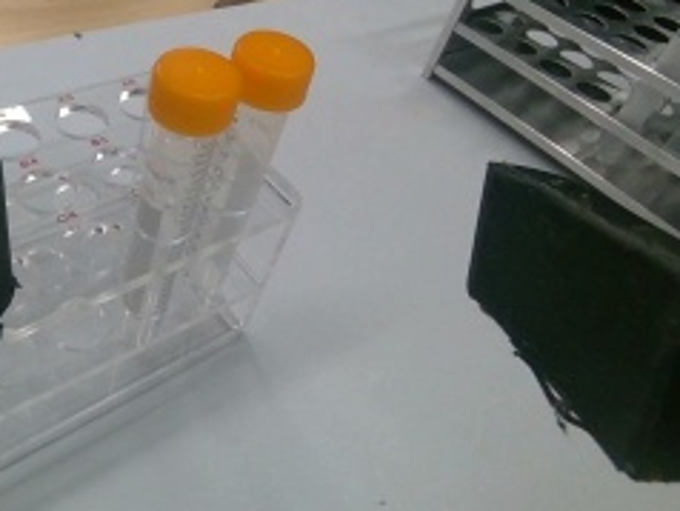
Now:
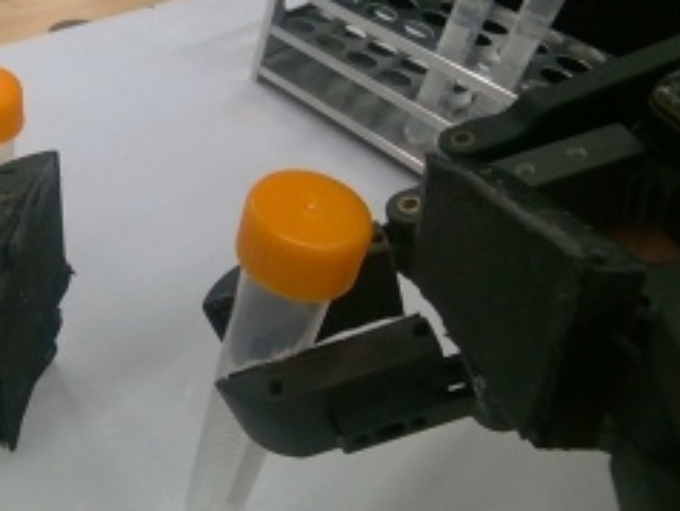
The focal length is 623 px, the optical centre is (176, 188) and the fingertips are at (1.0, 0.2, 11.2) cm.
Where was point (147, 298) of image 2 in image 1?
[332, 279]
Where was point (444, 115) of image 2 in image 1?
[647, 135]
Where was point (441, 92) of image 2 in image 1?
[648, 111]
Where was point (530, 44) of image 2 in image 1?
out of view
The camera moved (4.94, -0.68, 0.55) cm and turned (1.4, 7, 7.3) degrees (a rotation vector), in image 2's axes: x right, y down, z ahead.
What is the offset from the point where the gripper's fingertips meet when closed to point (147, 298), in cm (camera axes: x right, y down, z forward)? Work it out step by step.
Match in image 1: (332, 279)
Lens distortion: small
Without the rotation = (332, 279) rotated by (-1.4, -7, -7.3) degrees = (265, 277)
Shift in x = 265 − 147 = 118 px
Pixels from centre = 265 − 176 = 89 px
Depth = (focal length × move right − pixels from centre × move ahead) ÷ shift = (623 × 4.94 − 89 × 0.55) ÷ 118 = (3077.62 − 48.95) ÷ 118 = 3028.67 ÷ 118 = 25.7 cm
Right of the camera = (x − centre x) × depth ÷ focal length = (147 − 176) × 25.7 ÷ 623 = -1.2 cm
Down from the camera = (y − centre y) × depth ÷ focal length = (298 − 188) × 25.7 ÷ 623 = 4.5 cm
Offset = (right, down, depth) − fingertips = (-1.2, 4.5, 25.7) − (1.0, 0.2, 11.2) = (-2.2, 4.3, 14.5) cm
Would closing now pinch that exact spot? no
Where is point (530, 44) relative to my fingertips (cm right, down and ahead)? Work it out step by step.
Match in image 1: out of view, so can't triangulate
Depth ≈ 30.7 cm
Right of the camera ≈ 17.6 cm
Down from the camera ≈ -7.2 cm
Offset = (right, down, depth) − fingertips = (17.6, -7.2, 30.7) − (1.0, 0.2, 11.2) = (16.6, -7.4, 19.5) cm
Would closing now pinch that exact spot? no
